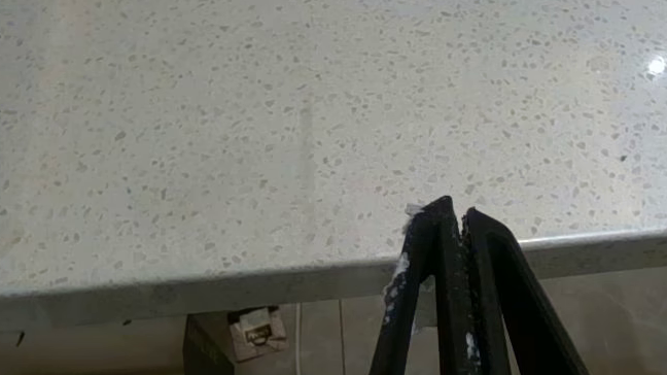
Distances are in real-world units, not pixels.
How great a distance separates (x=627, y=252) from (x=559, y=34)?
0.406 feet

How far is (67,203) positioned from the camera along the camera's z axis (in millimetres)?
324

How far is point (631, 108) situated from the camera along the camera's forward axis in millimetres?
317

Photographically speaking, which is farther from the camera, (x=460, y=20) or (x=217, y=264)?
(x=460, y=20)

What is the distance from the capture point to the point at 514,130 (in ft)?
1.041

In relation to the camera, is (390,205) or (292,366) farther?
(292,366)

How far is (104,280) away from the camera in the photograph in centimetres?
30.2

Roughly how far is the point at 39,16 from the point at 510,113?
0.862ft

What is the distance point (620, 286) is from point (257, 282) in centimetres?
100.5

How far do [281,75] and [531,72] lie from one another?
0.415 feet

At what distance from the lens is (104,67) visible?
368 mm

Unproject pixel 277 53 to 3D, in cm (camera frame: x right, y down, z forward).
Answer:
(-2.8, -6.9, 36.1)

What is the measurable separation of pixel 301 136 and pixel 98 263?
10.9 centimetres

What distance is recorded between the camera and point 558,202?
0.963 feet

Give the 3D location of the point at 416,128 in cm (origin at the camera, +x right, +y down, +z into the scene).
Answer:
(4.1, -2.8, 32.5)

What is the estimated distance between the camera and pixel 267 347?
3.808ft

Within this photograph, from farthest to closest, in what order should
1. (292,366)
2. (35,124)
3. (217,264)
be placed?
1. (292,366)
2. (35,124)
3. (217,264)

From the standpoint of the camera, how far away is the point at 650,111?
0.314 metres

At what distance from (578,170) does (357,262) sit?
11.0 centimetres

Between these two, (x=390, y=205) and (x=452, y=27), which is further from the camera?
(x=452, y=27)

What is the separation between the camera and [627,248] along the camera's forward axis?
0.287 meters

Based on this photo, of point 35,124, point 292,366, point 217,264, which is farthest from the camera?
point 292,366

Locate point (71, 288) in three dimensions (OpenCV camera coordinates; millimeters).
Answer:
(-115, 45, 303)
